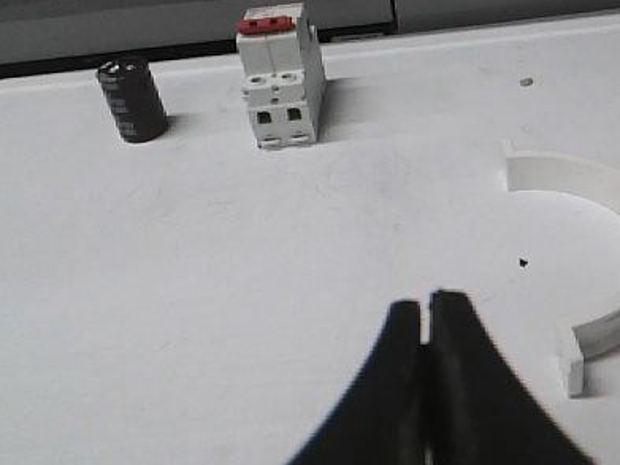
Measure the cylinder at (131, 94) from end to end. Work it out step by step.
Physical span ≈ 5.2 cm
Opposite edges: (118, 59), (148, 140)
Span in the image = √((148 - 118)² + (140 - 59)²) = 86 px
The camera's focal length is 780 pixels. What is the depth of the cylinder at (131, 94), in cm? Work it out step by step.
Distance = focal length × physical span / span in the image = 780 × 5.2 / 86 = 47.2 cm
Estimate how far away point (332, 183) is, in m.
0.430
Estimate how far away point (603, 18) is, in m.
0.562
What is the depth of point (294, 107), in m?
0.449
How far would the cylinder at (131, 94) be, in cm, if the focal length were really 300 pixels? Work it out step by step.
Distance = focal length × physical span / span in the image = 300 × 5.2 / 86 = 18.1 cm
